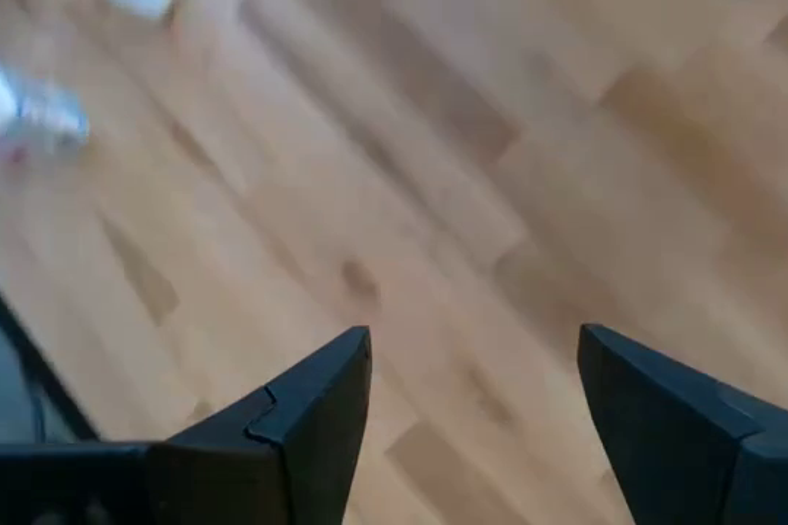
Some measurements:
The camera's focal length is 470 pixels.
- How far apart are the jaw tips and the white bottle at x=24, y=117 (m)? Tell me briefly.
- The white bottle at x=24, y=117 lies roughly 0.405 m from the fingertips.
